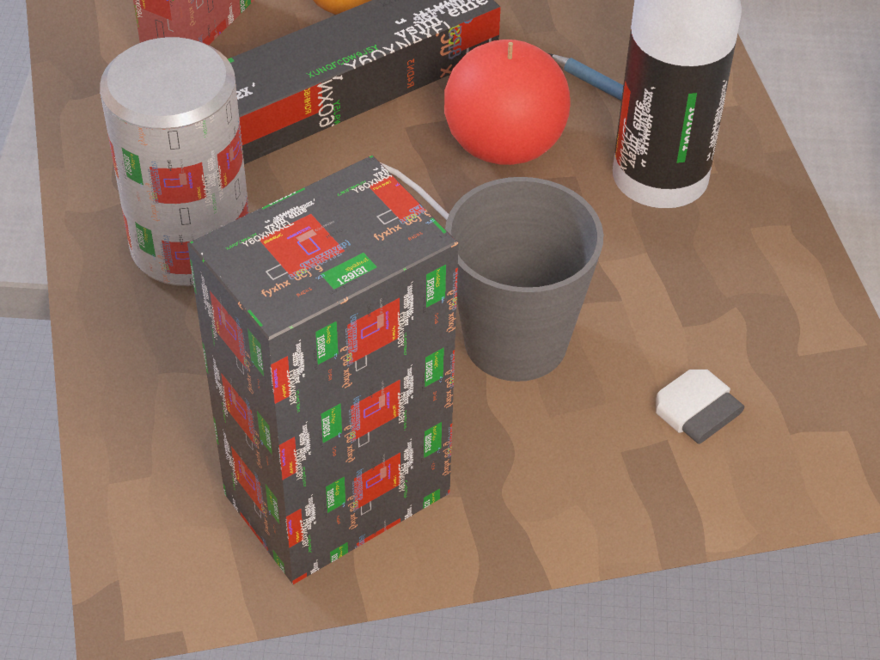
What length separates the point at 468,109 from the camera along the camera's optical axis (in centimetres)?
91.1

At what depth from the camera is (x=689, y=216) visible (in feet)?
3.04

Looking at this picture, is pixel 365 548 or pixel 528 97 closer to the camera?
pixel 365 548

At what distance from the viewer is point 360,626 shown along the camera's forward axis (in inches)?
60.41

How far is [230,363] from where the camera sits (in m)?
0.69

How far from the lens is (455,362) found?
2.813 feet

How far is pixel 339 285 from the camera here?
65.1cm

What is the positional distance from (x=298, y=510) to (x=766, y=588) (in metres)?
0.93

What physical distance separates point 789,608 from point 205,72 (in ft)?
3.09

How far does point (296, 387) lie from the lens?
66.6 cm

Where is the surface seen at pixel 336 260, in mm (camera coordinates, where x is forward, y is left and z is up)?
(660, 41, 27)

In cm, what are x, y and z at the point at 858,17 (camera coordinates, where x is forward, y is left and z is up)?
(104.2, -26.3, 19.6)

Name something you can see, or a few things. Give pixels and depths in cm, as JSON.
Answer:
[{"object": "plug", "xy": [698, 405], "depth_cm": 82.9}, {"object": "can", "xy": [174, 149], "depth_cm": 80.7}]

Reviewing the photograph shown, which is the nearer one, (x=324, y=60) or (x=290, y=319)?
(x=290, y=319)

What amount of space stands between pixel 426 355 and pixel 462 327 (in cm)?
13.7

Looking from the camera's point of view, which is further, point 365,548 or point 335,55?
point 335,55

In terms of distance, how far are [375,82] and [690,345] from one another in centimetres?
24.7

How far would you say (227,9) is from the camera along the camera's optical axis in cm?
101.6
